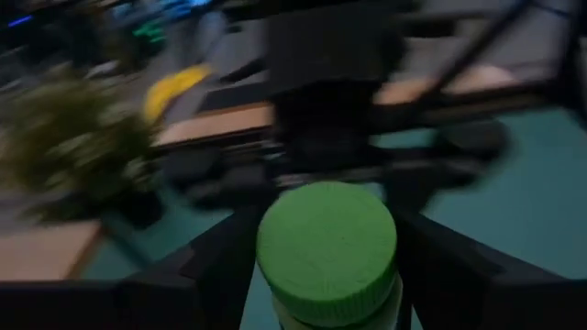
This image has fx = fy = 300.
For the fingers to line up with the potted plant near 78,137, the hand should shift 229 mm left.
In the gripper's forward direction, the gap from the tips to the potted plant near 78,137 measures 189 mm.
